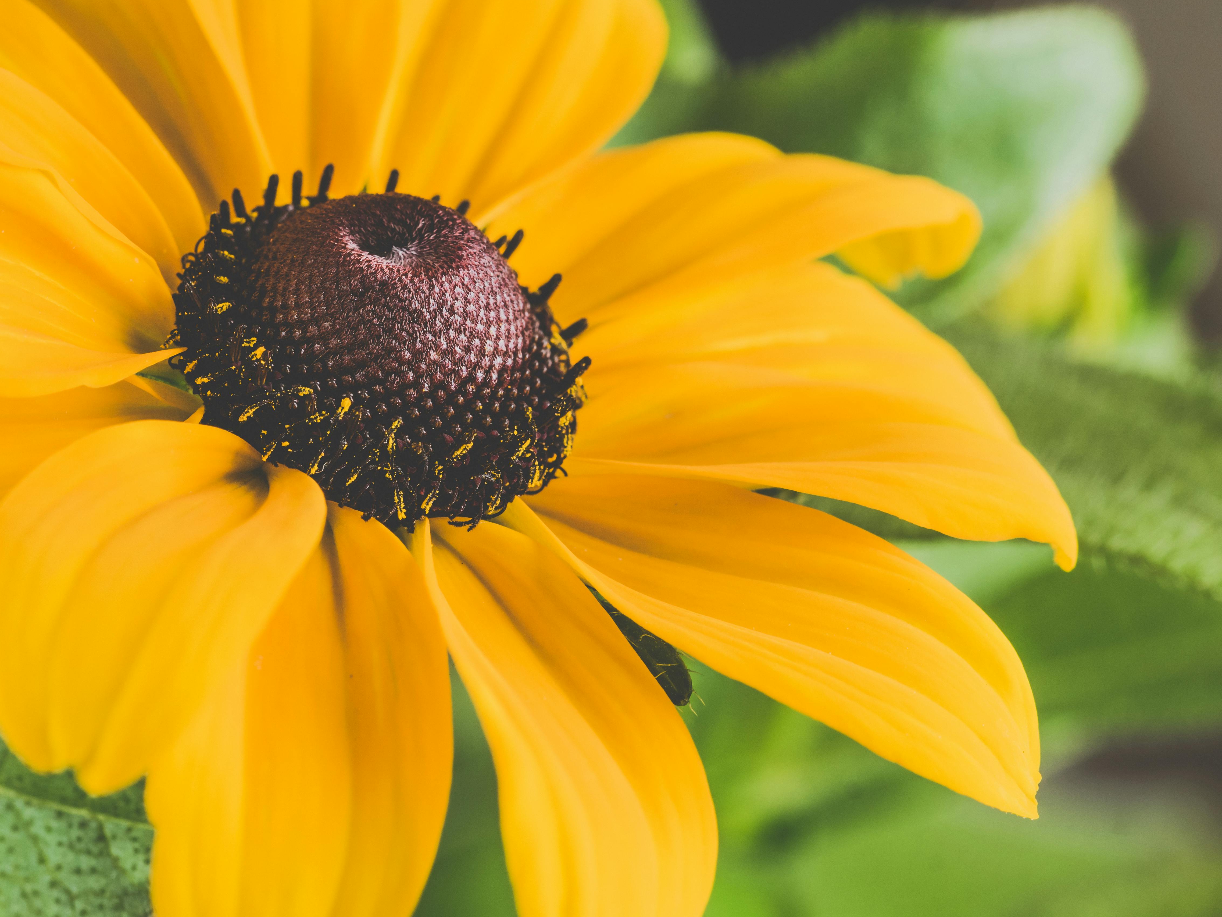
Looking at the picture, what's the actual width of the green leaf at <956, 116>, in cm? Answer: 2.0 centimeters.
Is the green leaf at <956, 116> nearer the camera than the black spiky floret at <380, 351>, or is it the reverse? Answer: The black spiky floret.
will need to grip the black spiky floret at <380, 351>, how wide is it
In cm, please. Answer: 1.9 centimeters.
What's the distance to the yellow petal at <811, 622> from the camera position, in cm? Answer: 7.1 centimeters.
